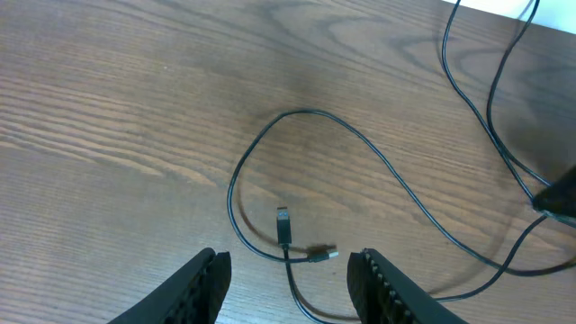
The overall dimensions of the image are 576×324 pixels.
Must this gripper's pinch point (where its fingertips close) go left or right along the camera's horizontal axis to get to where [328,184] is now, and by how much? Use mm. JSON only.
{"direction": "right", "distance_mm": 48}

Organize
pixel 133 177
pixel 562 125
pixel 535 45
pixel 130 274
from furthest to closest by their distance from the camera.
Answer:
1. pixel 535 45
2. pixel 562 125
3. pixel 133 177
4. pixel 130 274

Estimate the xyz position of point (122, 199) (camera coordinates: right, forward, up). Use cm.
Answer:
(-18.5, 32.1, -4.1)

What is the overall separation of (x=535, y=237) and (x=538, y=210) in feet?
0.303

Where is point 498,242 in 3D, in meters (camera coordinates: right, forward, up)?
(0.263, 0.367, -0.102)

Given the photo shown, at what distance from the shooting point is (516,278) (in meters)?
0.358

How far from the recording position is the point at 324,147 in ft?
1.204

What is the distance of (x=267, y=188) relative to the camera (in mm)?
345

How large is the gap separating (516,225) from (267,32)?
0.415m

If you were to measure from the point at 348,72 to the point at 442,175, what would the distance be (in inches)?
7.26

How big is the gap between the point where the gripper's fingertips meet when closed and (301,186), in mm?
256

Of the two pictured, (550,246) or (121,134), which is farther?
(550,246)

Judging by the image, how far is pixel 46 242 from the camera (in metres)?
0.301

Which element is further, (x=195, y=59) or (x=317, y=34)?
(x=317, y=34)

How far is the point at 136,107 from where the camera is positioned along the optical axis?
0.348 metres

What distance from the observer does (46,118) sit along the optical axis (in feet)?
1.086

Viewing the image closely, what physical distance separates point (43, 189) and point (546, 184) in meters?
0.624

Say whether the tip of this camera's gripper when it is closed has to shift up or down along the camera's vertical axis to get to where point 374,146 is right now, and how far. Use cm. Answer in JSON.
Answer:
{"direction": "up", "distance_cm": 5.4}

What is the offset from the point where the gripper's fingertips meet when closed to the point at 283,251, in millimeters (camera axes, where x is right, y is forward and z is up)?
(-6, 235, -67)

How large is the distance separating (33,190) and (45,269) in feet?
0.279

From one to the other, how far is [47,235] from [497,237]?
1.714 feet

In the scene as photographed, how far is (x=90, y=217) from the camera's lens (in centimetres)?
31.2

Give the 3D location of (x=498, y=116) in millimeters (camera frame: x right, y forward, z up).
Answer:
(297, 414, 66)

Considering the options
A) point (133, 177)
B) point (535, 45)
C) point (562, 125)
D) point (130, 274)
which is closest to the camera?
point (130, 274)

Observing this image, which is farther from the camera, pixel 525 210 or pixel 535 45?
pixel 535 45

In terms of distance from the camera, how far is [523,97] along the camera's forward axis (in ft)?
1.402

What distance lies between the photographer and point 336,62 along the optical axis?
15.72 inches
